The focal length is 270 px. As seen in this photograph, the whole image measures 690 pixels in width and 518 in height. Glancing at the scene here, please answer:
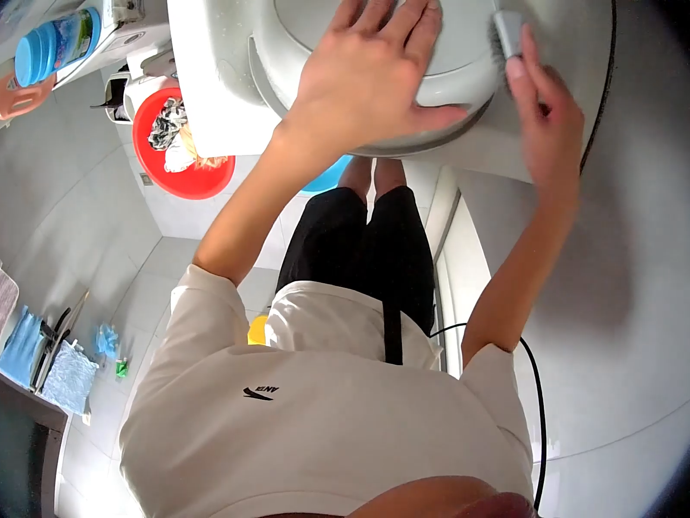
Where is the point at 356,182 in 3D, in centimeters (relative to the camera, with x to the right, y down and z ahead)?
(3.6, -22.8, 77.2)

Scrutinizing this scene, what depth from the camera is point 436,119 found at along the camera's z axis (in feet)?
0.640

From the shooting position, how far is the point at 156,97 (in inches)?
18.09

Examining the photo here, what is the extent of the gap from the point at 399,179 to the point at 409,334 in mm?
501

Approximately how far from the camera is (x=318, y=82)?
6.38 inches

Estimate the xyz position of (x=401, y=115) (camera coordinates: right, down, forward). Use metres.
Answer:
(0.045, -0.109, 0.178)

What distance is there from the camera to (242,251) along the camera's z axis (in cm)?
27.9

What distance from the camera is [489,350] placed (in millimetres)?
296

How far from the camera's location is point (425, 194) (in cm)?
119.1

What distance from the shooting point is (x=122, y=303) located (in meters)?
1.228

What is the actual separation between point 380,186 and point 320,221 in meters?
0.234

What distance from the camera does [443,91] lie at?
184mm

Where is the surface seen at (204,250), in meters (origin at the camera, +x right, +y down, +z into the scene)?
(-0.164, -0.009, 0.281)

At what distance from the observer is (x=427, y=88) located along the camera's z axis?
0.178 metres
